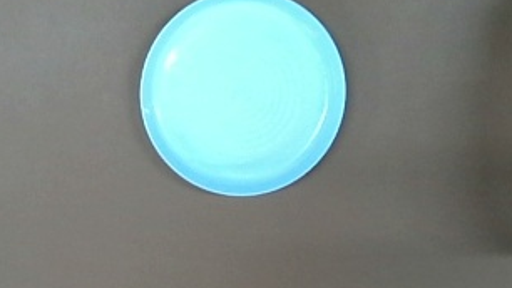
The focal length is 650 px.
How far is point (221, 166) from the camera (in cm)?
61.5
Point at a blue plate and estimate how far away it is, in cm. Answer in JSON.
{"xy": [243, 79], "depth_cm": 59.8}
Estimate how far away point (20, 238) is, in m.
0.644
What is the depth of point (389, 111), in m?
0.603
